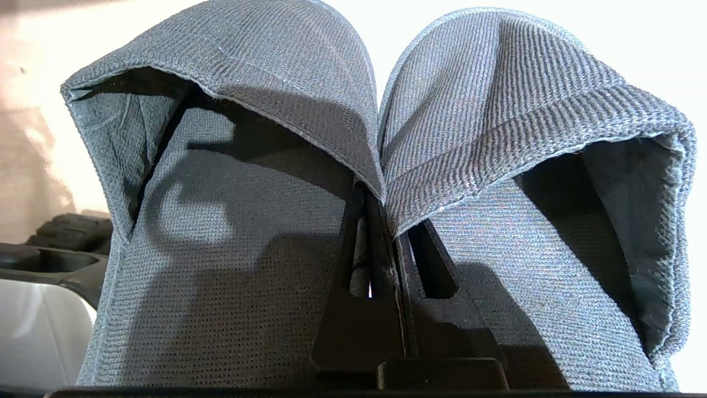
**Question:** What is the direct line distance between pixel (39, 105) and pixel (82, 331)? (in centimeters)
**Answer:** 37.9

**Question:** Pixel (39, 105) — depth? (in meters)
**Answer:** 0.482

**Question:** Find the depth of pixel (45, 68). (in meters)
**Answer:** 0.477

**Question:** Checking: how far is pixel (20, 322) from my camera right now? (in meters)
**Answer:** 0.271

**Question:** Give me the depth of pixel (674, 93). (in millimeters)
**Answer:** 523

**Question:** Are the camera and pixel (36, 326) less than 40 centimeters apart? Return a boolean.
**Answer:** True

